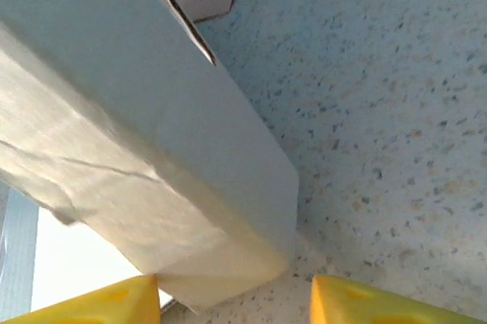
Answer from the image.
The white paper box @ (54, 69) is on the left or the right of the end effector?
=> left
